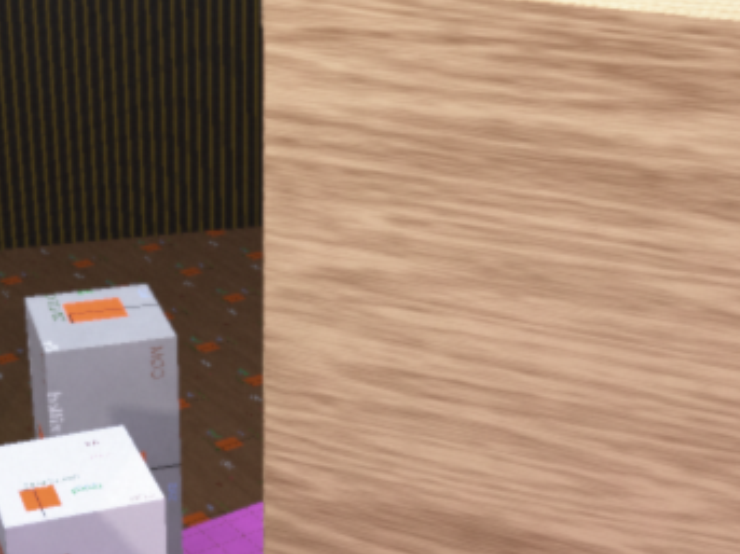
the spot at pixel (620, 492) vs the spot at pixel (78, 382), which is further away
spot at pixel (78, 382)
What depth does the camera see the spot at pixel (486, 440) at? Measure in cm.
60.7
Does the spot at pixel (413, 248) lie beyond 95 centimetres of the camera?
No
